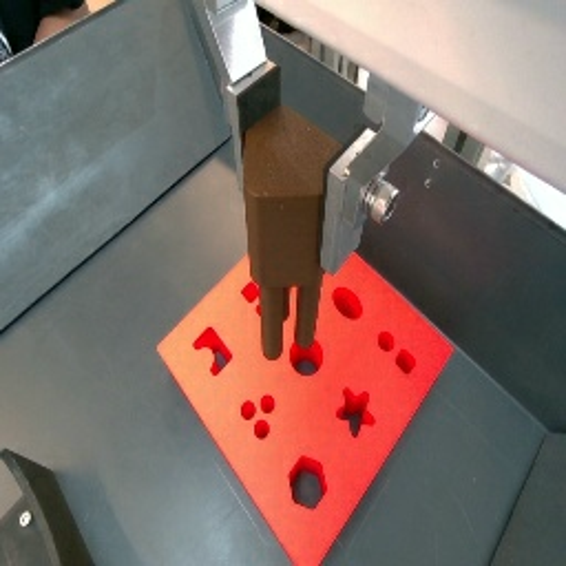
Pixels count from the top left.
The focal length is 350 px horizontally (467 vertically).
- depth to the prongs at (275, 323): 17.1 cm.
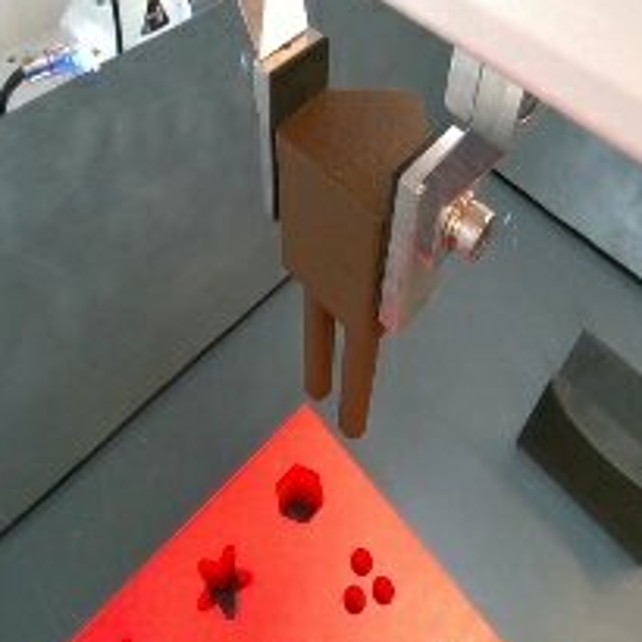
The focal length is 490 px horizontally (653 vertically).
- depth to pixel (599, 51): 6.4 cm.
